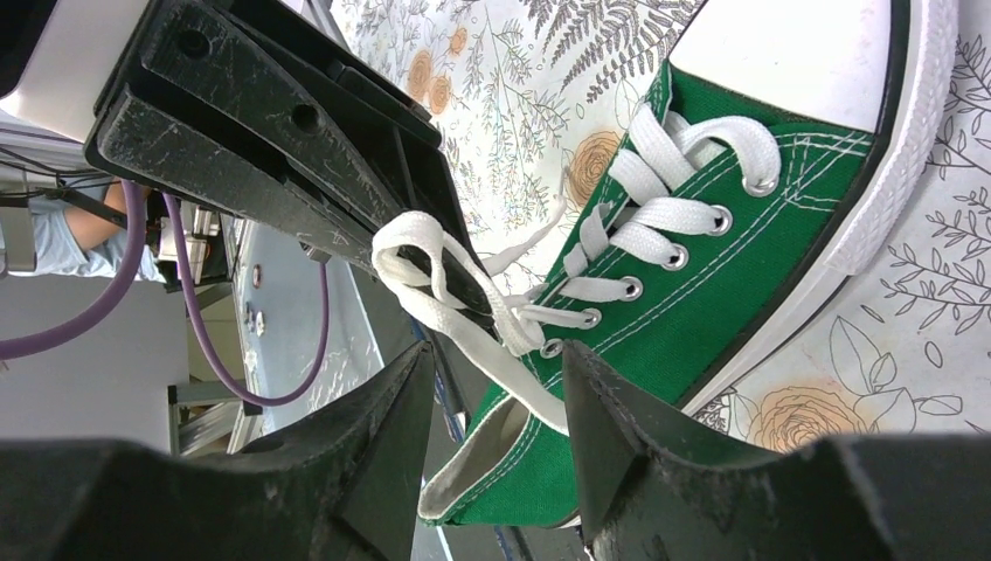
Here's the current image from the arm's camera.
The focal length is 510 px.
Query: how much do we shift the wrist sideways to center the fingers on the small green canvas sneaker at (x=755, y=187)
Result: Right by 7.7 cm
Query: Checking: how far is the small green canvas sneaker at (x=755, y=187) from my camera right now?
Result: 15.0 cm
